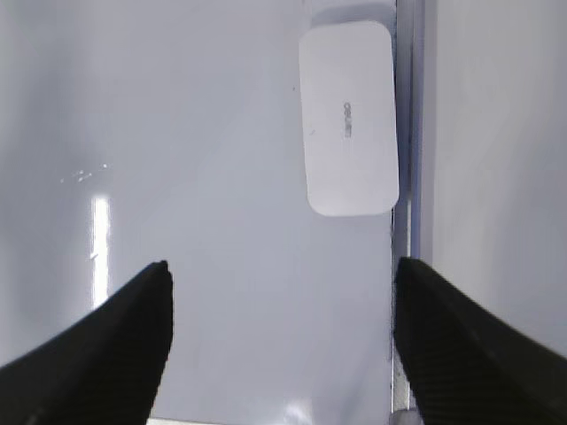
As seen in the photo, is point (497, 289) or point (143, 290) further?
point (497, 289)

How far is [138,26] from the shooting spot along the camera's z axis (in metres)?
0.340

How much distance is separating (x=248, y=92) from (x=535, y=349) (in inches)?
11.11

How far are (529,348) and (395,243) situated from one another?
24.1 cm

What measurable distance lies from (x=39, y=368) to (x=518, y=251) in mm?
316

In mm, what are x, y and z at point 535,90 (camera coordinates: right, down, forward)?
(174, -74, 305)

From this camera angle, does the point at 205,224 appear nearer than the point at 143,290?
No

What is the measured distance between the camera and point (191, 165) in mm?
339

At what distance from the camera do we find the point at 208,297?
1.124 feet

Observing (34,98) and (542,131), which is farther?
(34,98)

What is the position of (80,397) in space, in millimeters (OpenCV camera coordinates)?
(-32, 31, 68)

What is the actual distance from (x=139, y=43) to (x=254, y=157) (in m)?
0.127

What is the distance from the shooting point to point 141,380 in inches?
3.83

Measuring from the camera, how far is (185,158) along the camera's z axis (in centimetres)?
33.9

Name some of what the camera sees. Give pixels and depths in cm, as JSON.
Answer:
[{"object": "eraser", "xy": [347, 118], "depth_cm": 29.1}]

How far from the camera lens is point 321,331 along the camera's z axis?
0.328 meters

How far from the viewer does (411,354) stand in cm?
10.8

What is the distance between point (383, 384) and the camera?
32.0 centimetres
